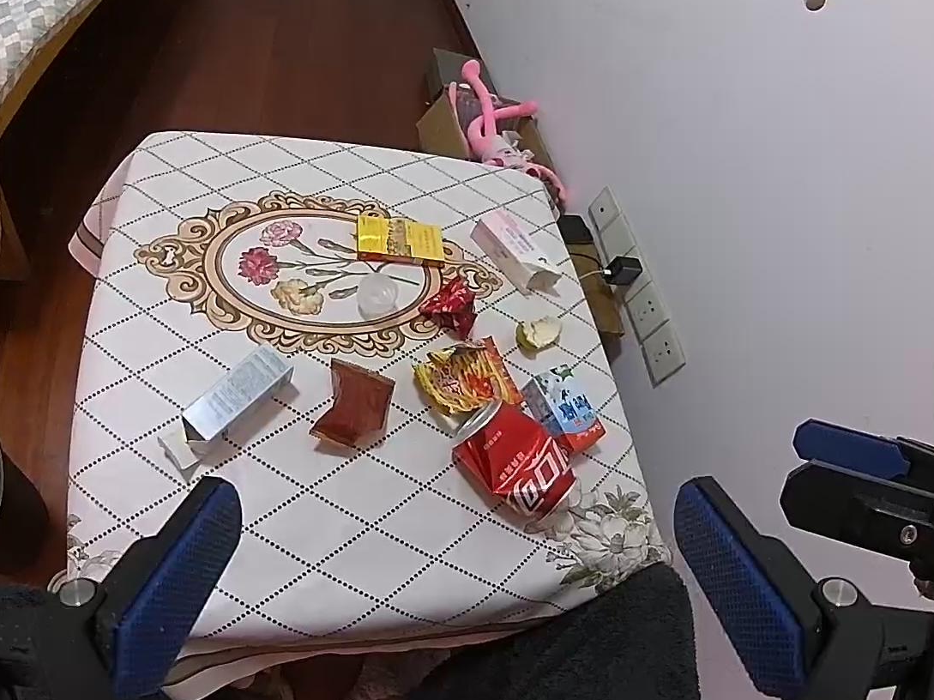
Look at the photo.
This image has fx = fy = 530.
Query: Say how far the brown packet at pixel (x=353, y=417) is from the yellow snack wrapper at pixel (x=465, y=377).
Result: Roughly 12.6 centimetres in a straight line.
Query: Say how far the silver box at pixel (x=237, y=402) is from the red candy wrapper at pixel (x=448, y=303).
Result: Roughly 23.0 centimetres in a straight line.
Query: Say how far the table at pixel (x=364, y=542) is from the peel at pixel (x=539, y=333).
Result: Roughly 29.9 centimetres in a straight line.
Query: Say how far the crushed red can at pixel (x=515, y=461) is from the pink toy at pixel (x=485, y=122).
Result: Roughly 103.4 centimetres in a straight line.
